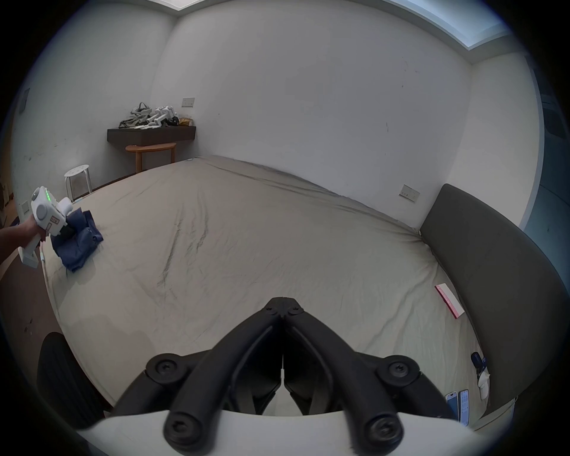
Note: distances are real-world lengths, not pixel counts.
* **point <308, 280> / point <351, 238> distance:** 0.370 meters
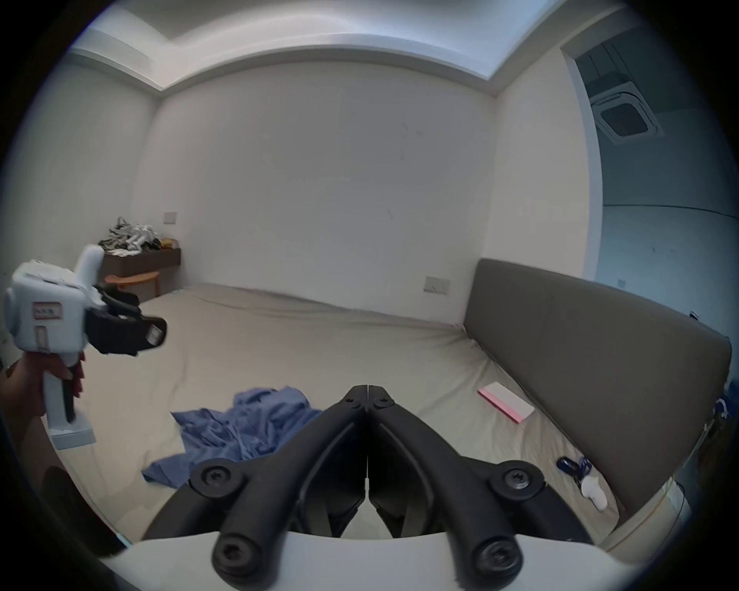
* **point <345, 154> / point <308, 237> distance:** 0.595 meters
